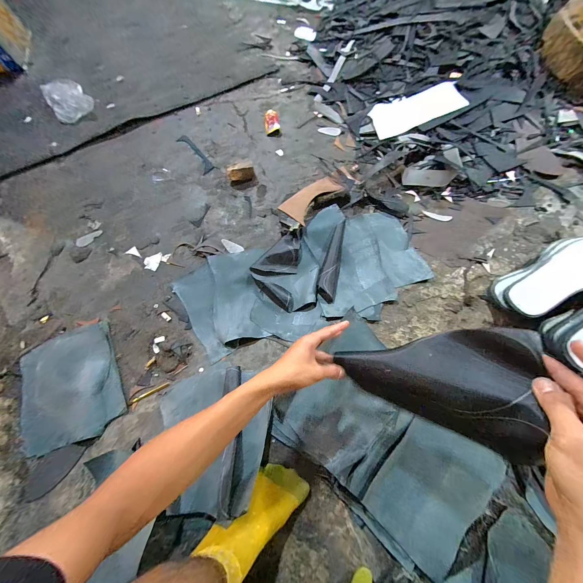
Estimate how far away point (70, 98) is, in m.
0.80
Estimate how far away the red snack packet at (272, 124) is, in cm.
83.5
